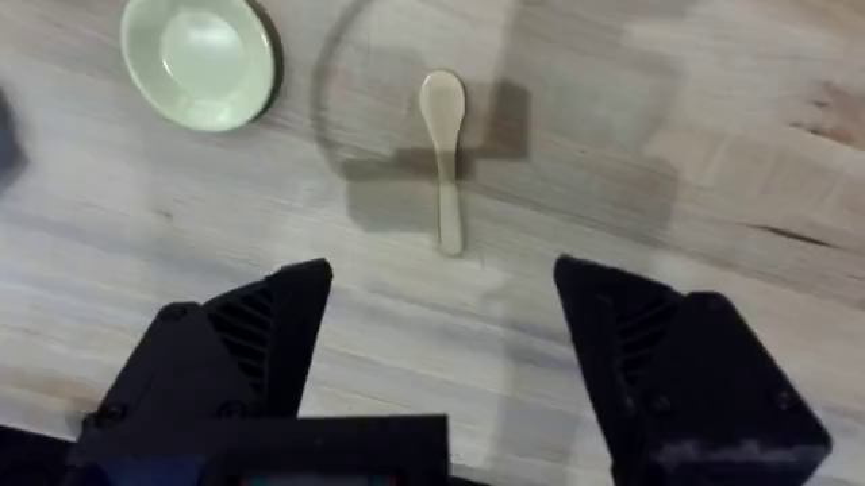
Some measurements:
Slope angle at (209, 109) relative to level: 23 deg
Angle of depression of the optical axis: 63 deg
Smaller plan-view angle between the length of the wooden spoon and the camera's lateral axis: 88 deg
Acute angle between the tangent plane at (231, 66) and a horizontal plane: 2 deg
